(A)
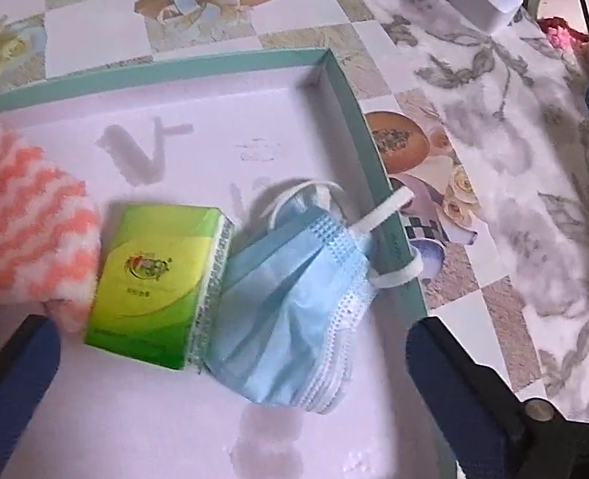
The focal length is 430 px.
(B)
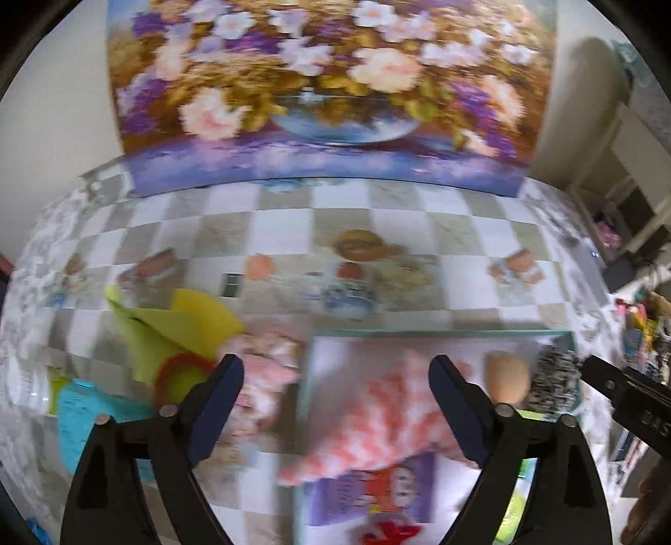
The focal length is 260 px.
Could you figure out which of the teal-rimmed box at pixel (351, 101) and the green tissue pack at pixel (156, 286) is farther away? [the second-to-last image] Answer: the teal-rimmed box
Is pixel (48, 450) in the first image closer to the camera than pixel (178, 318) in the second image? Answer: yep
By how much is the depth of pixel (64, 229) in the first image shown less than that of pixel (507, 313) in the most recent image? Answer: 7.5 centimeters
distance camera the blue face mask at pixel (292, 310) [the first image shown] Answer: 16.8 centimeters
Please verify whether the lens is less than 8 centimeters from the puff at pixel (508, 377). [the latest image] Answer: nope
